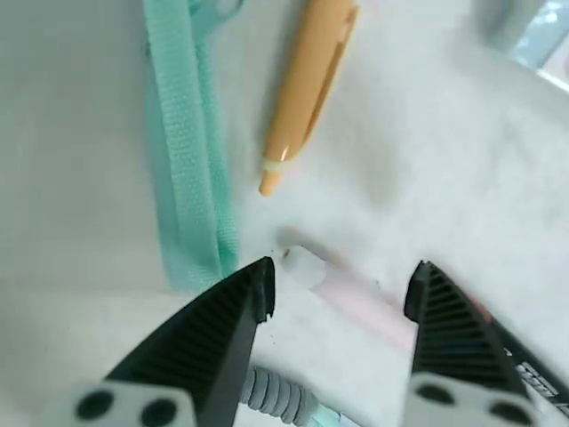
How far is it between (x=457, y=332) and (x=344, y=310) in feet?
0.220

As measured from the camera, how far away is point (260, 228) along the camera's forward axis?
0.466ft

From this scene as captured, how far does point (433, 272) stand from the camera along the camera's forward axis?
121 mm

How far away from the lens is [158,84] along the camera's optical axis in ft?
0.385

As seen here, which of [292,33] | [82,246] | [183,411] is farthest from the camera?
[82,246]

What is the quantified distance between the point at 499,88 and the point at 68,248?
0.158 metres

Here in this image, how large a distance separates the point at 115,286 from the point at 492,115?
0.150 meters

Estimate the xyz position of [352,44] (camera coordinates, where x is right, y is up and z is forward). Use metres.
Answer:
(0.016, 0.046, 0.109)

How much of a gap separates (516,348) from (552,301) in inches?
0.85

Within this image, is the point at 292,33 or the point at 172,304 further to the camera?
the point at 172,304

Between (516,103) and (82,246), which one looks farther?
(82,246)

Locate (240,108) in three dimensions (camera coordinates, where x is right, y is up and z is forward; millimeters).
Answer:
(-16, 32, 121)

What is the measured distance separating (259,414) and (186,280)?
0.282 feet

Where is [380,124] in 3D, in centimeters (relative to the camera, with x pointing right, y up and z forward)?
(2.6, 2.6, 11.9)

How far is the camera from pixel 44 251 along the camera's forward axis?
0.516 ft

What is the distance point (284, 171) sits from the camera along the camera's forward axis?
0.129 metres

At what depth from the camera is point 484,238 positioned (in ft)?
0.442

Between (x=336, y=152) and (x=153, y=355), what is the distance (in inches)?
2.99

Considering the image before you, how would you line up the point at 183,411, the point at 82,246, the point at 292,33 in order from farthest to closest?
the point at 82,246
the point at 292,33
the point at 183,411

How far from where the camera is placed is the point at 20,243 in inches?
6.15

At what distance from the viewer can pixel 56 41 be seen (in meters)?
0.116

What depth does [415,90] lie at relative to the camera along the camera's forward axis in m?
0.113

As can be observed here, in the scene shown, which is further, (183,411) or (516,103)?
(516,103)
